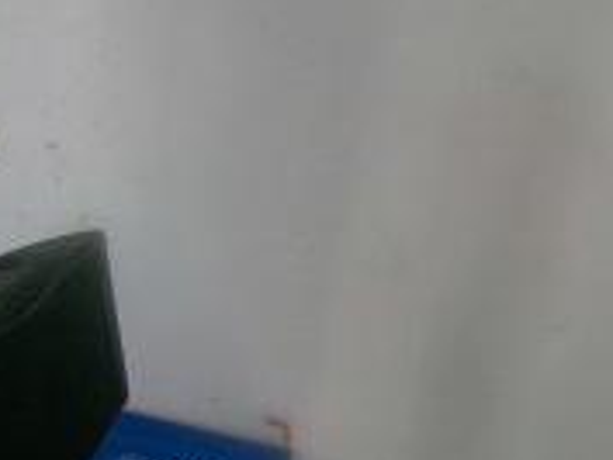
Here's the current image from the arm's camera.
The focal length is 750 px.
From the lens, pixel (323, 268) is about 0.246 m away.
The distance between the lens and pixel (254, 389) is 0.264 m.
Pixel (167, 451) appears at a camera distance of 0.256 m.
